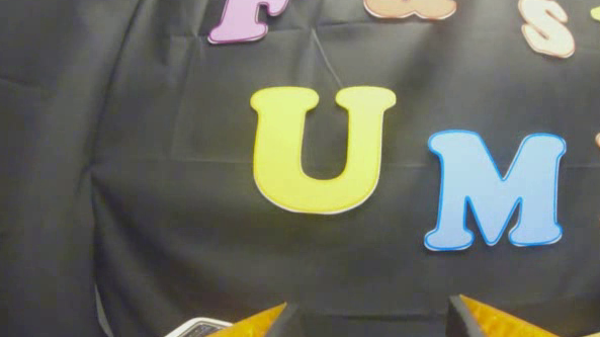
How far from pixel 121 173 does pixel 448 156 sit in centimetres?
86.9

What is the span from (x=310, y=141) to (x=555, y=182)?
62.9cm

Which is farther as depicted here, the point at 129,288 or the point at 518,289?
the point at 129,288

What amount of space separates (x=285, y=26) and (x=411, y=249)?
0.739 meters

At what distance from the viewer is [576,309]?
1.812 feet

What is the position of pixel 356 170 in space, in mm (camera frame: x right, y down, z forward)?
(127, 5, 720)

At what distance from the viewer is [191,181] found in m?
0.806

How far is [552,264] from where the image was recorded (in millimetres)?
590

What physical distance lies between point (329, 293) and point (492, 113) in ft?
2.077

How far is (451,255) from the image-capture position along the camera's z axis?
66.2cm

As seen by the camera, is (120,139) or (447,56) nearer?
(447,56)

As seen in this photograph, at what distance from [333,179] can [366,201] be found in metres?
0.095

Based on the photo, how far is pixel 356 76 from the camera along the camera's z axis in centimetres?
76.6

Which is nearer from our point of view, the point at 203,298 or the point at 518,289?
the point at 518,289

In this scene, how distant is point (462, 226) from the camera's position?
2.167 ft

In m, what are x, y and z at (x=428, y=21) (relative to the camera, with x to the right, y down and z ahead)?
(0.322, -0.444, 0.724)

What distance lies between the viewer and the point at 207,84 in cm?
85.2

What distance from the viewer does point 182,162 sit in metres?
0.820

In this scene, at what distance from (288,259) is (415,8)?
0.806 m

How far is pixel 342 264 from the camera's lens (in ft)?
2.334

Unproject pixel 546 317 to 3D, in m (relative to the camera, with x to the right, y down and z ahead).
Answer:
(0.613, 0.459, 0.575)
